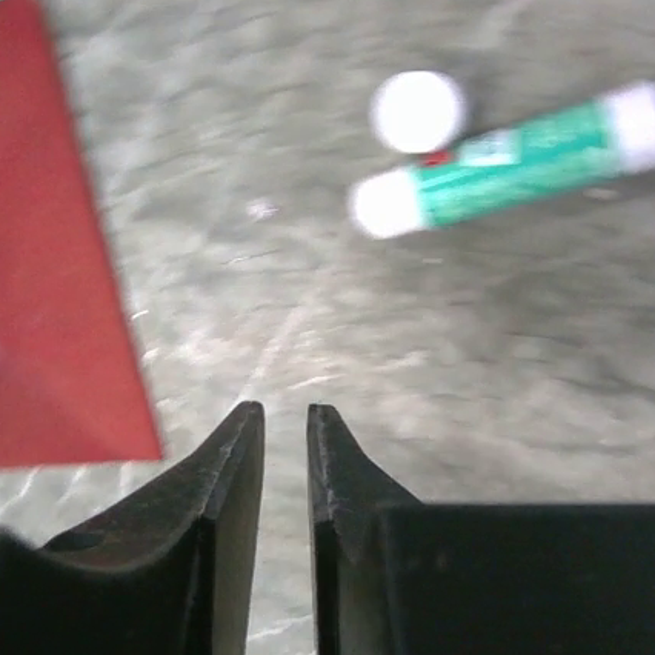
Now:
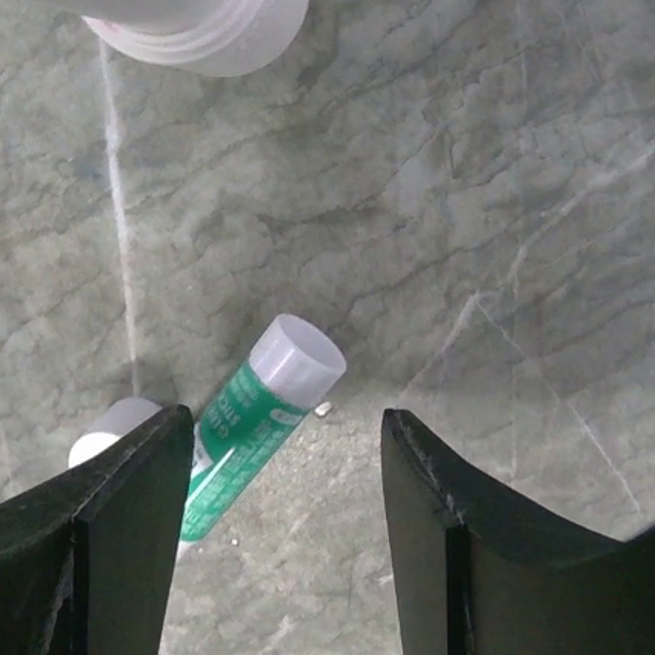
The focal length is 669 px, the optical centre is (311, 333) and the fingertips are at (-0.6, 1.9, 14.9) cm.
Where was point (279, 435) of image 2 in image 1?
[577, 179]
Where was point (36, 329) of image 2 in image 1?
out of view
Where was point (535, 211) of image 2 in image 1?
out of view
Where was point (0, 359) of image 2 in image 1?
out of view
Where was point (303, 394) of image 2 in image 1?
[623, 152]
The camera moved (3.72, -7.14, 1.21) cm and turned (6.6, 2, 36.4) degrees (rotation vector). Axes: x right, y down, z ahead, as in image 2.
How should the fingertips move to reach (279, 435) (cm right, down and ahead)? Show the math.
Same point in image 1: (577, 179)
Lens distortion: small
Corrected for the turn = (577, 179) rotated by (-6.6, -2, -36.4) degrees = (430, 140)
Disparity in y = 140 - 435 = -295 px
Pixels from centre = 140 - 333 = -193 px
Depth = (focal length * move down - pixels from centre * move ahead) / disparity = (669 * (-7.14) - (-193) * 1.21) / (-295) = (-4776.66 - (-233.53)) / (-295) = -4543.13 / (-295) = 15.4 cm
Right of the camera = (x - centre x) * depth / focal length = (279 - 311) * 15.4 / 669 = -0.7 cm
Down from the camera = (y - centre y) * depth / focal length = (435 - 333) * 15.4 / 669 = 2.3 cm
Offset = (right, down, depth) - fingertips = (-0.7, 2.3, 15.4) - (-0.6, 1.9, 14.9) = (-0.1, 0.4, 0.5) cm
Would closing now pinch that exact spot? yes
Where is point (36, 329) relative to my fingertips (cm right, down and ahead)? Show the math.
Same point in image 1: out of view, so can't triangulate
Estimated depth ~ 17.2 cm
Right of the camera = (x - centre x) * depth / focal length = (36 - 311) * 17.2 / 669 = -7.1 cm
Down from the camera = (y - centre y) * depth / focal length = (329 - 333) * 17.2 / 669 = -0.1 cm
Offset = (right, down, depth) - fingertips = (-7.1, -0.1, 17.2) - (-0.6, 1.9, 14.9) = (-6.5, -2.0, 2.3) cm
Would closing now pinch that exact spot? no
